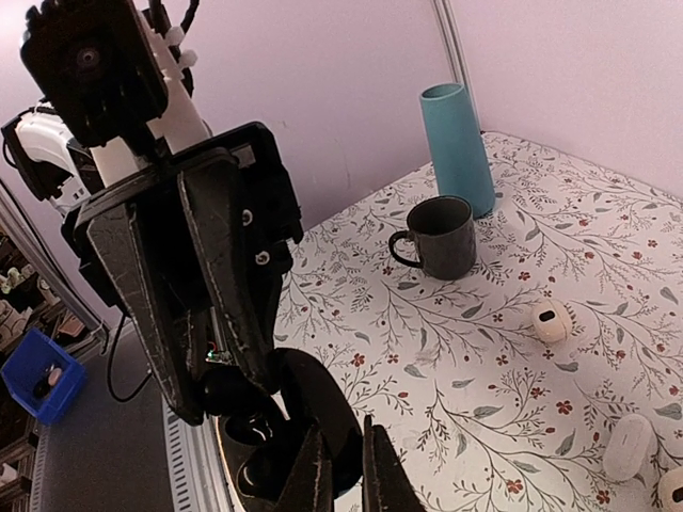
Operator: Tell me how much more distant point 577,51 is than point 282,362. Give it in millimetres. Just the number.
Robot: 365
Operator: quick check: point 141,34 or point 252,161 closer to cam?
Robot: point 141,34
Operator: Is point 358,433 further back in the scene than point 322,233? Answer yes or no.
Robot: no
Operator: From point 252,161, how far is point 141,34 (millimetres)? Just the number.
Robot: 75
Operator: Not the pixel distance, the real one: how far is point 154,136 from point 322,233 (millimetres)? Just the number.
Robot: 581
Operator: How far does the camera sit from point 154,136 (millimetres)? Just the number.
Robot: 132
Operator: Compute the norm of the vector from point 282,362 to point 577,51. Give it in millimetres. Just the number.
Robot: 683
